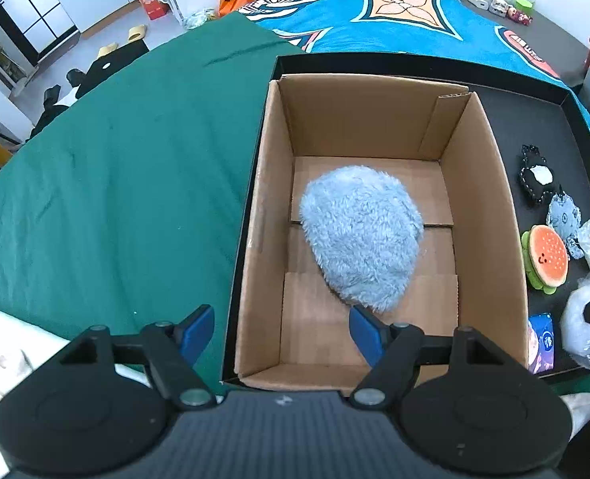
In the real scene, the box at (481, 197) and the point at (269, 424) are separated by 192 mm, point to point.
The depth at the box at (481, 197) is 173 mm.
The depth of the point at (269, 424) is 51 mm.
Depth-wise, of the point at (336, 285) and the point at (147, 229), the nearer is the point at (336, 285).
Comparing how far the point at (164, 121) and the point at (419, 122) are from the camera, the nearer is the point at (419, 122).
A straight line from the point at (218, 11) to the point at (109, 190) would be 1175 mm long.
From the point at (164, 121) to the point at (336, 285) it is 314 mm.
The distance from the camera to the point at (109, 190) is 314 mm.
